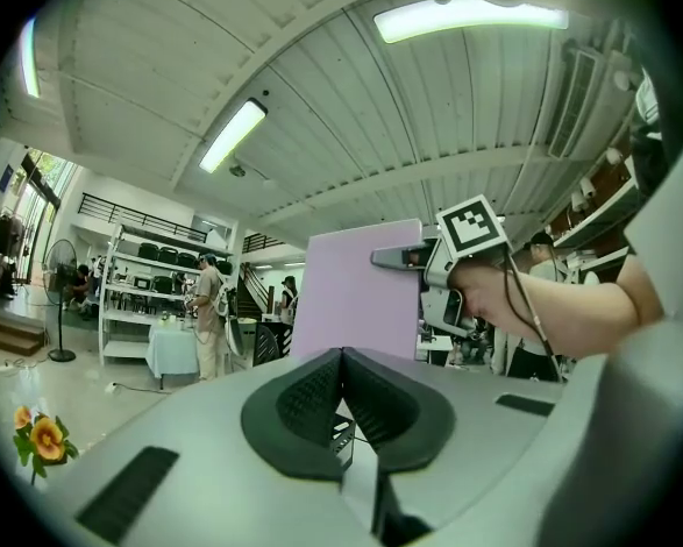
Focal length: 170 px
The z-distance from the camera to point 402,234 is 26 centimeters.
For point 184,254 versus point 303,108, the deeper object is point 184,254.
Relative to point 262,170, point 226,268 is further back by 56 centimeters.
